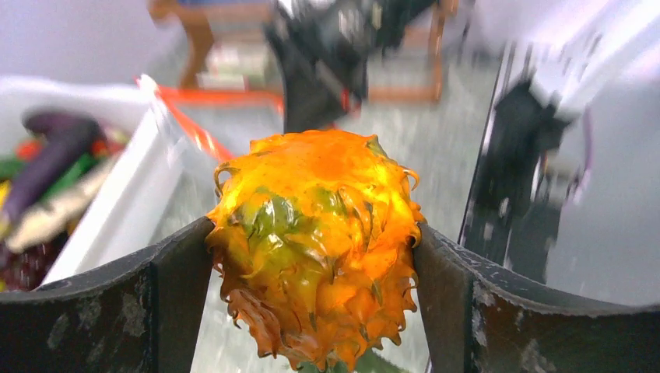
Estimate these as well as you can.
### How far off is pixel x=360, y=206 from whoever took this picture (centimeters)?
11.7

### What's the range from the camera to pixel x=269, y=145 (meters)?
0.143

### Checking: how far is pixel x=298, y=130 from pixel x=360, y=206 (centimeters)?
21.0

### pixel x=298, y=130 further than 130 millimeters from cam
Yes

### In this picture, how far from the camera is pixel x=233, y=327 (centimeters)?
43.3

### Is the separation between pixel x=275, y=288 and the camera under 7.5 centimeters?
No

